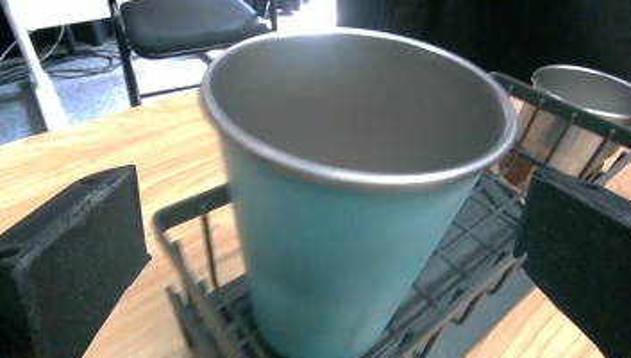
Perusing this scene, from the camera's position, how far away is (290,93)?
0.471ft

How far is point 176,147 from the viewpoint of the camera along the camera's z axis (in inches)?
13.20

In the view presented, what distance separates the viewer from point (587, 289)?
0.073 meters

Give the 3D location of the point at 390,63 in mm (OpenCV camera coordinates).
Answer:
(27, -42, 142)

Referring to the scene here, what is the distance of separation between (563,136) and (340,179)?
0.728ft

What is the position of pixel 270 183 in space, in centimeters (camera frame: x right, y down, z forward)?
(-1.0, 0.1, 8.7)

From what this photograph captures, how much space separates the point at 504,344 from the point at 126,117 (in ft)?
1.178

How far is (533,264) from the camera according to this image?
0.084 meters

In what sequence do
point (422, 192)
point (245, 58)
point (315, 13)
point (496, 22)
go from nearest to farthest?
1. point (422, 192)
2. point (245, 58)
3. point (496, 22)
4. point (315, 13)

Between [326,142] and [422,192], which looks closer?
[422,192]

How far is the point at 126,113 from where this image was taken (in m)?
0.370

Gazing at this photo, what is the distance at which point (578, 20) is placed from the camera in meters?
1.079

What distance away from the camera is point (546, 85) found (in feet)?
1.039

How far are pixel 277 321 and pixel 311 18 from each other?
7.517ft

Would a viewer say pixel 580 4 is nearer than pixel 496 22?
Yes

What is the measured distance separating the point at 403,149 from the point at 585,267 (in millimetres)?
84

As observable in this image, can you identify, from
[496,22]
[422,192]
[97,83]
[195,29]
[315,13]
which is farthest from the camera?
[315,13]

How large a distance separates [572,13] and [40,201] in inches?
51.28

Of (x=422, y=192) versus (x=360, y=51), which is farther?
(x=360, y=51)

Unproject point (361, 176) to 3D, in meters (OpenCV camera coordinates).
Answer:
(0.009, -0.001, 0.079)

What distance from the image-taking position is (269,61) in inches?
5.22

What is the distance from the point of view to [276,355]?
163 mm

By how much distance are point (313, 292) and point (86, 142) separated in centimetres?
30.6
